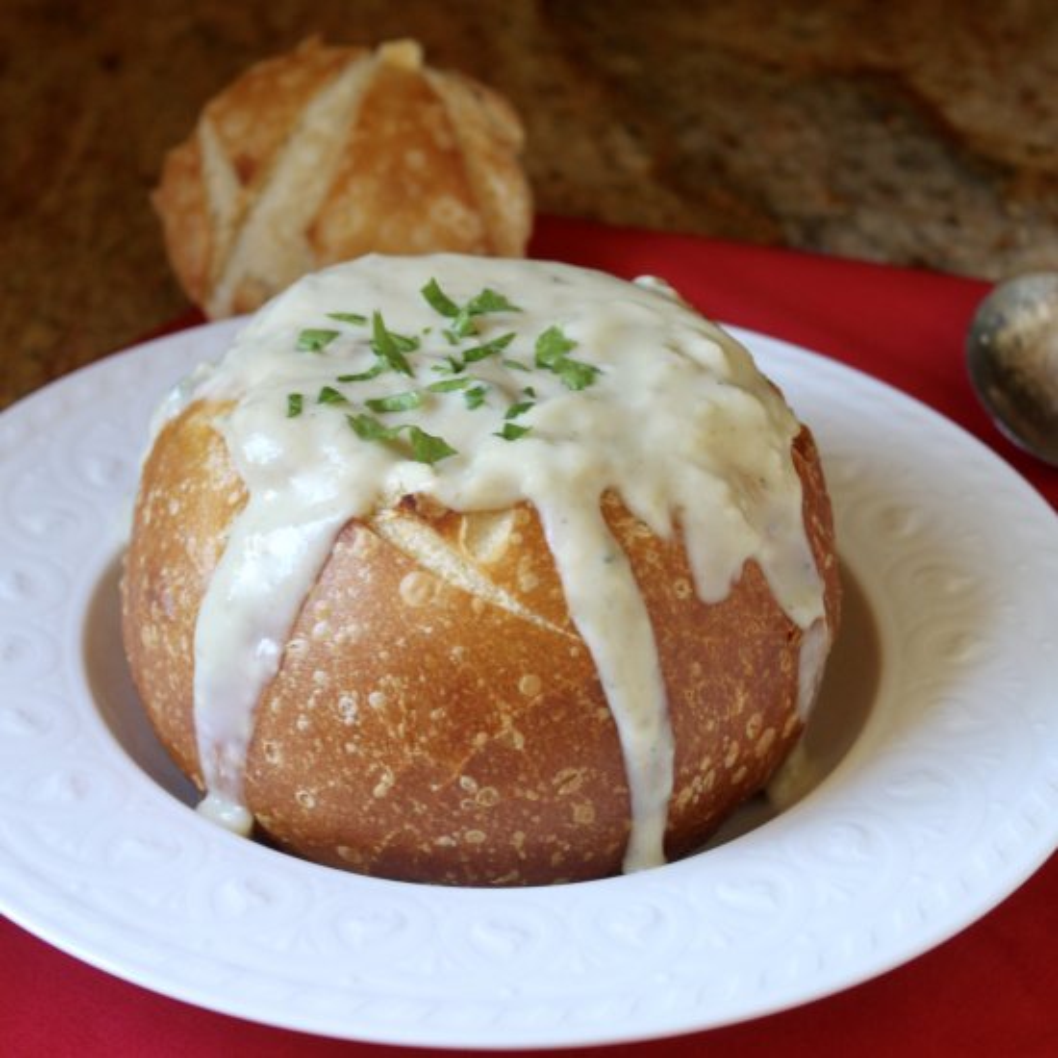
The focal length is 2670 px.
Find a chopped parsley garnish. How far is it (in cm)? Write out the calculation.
Location: (416, 437)
Opposite edges: (347, 418), (453, 454)
Size in pixels = √((453 - 347)² + (454 - 418)²) = 112 px
True size ≈ 2.1 cm
Depth = focal length × true size / size in pixels = 2670 × 2.1 / 112 = 50.1 cm
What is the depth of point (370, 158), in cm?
71.6
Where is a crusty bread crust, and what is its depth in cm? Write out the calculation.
Location: (464, 680)
Opposite edges: (124, 628), (799, 731)
Size in pixels = √((799 - 124)² + (731 - 628)²) = 683 px
True size ≈ 13.2 cm
Depth = focal length × true size / size in pixels = 2670 × 13.2 / 683 = 51.6 cm
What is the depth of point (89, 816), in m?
0.51
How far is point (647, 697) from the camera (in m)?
0.51
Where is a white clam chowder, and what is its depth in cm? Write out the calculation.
Location: (497, 445)
Opposite edges: (156, 428), (797, 479)
Size in pixels = √((797 - 156)² + (479 - 428)²) = 643 px
True size ≈ 12.6 cm
Depth = focal length × true size / size in pixels = 2670 × 12.6 / 643 = 52.3 cm
